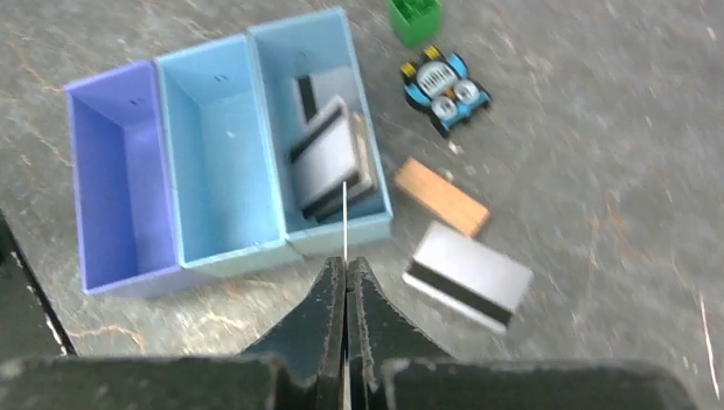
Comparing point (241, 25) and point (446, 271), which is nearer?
point (446, 271)

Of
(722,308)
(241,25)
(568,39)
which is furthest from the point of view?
(241,25)

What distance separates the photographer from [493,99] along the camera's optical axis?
0.426 m

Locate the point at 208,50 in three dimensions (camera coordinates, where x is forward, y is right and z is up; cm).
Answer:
(38.6, -11.8, 11.8)

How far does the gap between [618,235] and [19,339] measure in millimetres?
493

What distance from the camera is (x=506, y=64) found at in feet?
1.423

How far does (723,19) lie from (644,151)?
139 millimetres

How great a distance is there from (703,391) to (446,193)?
0.736ft

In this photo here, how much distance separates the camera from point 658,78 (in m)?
0.415

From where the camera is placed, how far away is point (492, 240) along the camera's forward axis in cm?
39.5

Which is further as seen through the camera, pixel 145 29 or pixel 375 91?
pixel 145 29

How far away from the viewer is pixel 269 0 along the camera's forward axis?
1.578 ft

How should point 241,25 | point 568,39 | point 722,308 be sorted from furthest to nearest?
point 241,25
point 568,39
point 722,308

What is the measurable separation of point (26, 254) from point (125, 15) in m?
0.247

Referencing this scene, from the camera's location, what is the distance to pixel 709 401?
1.140 feet

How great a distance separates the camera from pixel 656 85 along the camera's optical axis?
414mm

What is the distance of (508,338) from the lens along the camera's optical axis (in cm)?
37.4

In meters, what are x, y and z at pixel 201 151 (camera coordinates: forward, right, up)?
(0.433, -0.138, 0.046)

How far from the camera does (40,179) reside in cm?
45.8

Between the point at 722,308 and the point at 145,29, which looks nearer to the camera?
the point at 722,308

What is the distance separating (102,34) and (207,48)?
18.4 centimetres

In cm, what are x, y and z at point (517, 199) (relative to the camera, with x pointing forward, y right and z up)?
(40.1, 12.3, 0.5)

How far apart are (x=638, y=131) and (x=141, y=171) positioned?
16.36 inches
